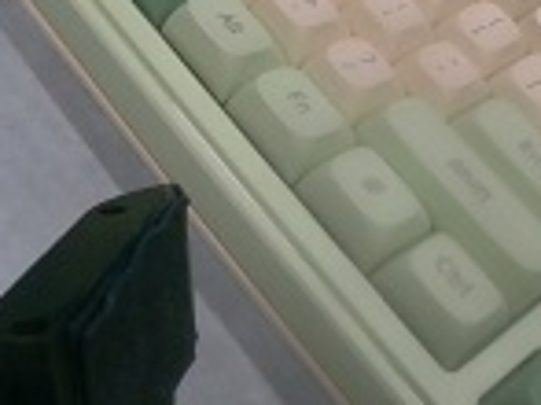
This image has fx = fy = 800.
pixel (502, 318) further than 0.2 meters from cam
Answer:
Nope.
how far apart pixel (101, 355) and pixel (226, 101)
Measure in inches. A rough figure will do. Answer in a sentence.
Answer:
The estimated distance from pixel (226, 101) to pixel (101, 355) is 4 inches.
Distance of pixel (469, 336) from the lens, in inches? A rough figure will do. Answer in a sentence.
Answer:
Measured from the camera, pixel (469, 336) is 6 inches away.
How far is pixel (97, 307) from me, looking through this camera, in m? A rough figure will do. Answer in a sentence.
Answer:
Looking through the camera, pixel (97, 307) is about 0.08 meters away.
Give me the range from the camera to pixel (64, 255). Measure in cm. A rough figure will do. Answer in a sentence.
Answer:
The estimated depth of pixel (64, 255) from the camera is 8 centimeters.
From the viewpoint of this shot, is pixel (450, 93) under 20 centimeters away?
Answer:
Yep.
